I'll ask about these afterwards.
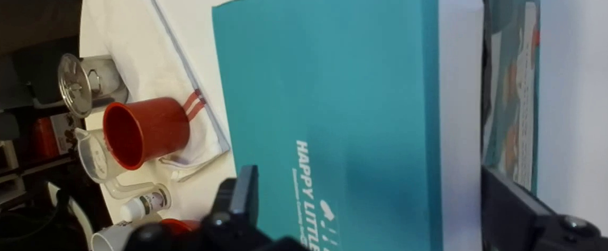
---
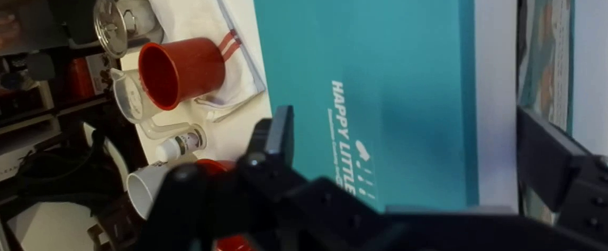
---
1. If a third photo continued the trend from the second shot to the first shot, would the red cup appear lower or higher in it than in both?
lower
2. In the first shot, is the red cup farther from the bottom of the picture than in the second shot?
no
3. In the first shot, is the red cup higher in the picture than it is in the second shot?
no
